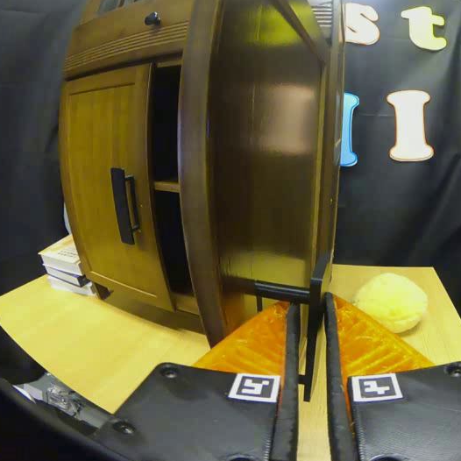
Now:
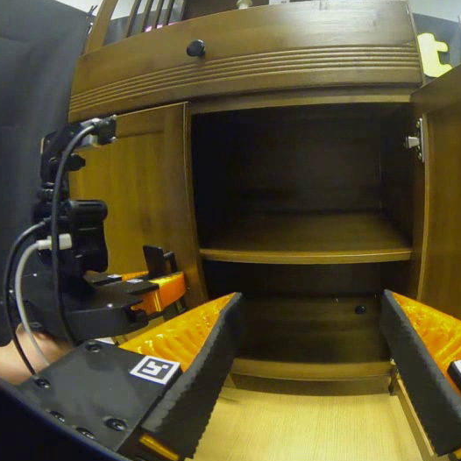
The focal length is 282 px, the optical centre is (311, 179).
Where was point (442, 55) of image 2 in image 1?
[437, 28]
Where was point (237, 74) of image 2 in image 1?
[179, 38]
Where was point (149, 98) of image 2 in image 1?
[118, 58]
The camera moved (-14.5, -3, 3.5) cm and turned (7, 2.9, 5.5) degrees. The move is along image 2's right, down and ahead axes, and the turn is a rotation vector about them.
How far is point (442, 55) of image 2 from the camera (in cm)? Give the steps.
Match in image 1: (437, 28)
Lens distortion: too large to triangulate
Depth: about 98.9 cm
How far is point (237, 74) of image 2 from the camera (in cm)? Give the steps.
Match in image 1: (179, 38)
Lens distortion: too large to triangulate
Depth: about 32.1 cm
